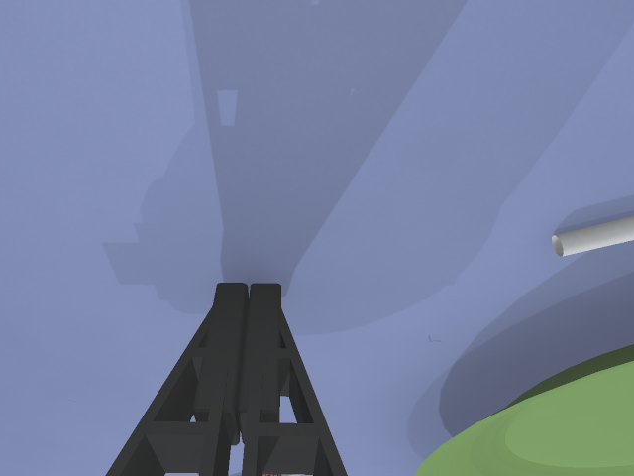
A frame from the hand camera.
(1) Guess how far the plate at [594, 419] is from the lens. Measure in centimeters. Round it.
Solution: 18 centimeters
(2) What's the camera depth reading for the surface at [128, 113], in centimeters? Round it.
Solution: 8 centimeters
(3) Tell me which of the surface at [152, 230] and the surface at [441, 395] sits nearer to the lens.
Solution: The surface at [152, 230]
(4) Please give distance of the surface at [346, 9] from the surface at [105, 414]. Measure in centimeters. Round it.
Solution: 19 centimeters
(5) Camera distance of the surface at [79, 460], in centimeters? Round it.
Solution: 20 centimeters
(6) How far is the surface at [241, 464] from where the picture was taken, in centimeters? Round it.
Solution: 22 centimeters
